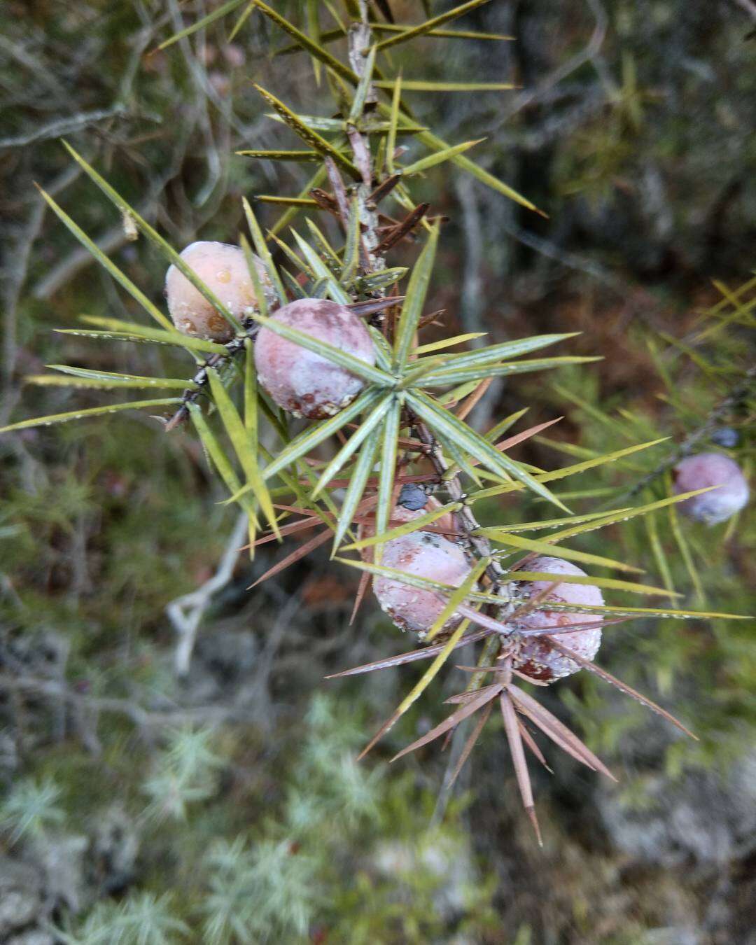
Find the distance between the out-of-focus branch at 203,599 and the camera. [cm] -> Estimated at 13.1 centimetres.
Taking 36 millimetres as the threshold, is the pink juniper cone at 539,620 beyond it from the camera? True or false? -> True.
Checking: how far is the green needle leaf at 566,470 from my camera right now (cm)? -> Depth: 6.4 centimetres.
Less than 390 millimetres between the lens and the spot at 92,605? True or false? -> True.
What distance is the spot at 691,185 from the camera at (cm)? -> Roughly 19.3 centimetres.
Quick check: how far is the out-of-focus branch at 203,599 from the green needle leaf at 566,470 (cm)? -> 8.9 centimetres or so.
